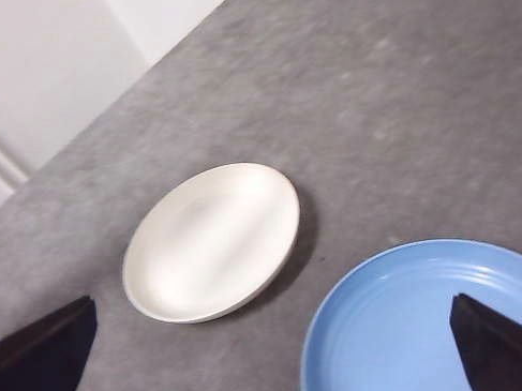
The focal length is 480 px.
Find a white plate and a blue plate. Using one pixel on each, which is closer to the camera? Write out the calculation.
White plate: at (213, 242), depth ~ 51.4 cm
Blue plate: at (426, 346), depth ~ 35.6 cm
Compare the depths: 35.6 < 51.4
Closer to the camera: blue plate
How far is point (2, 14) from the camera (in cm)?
116.3
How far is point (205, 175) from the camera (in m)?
0.566
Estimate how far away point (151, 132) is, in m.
0.722
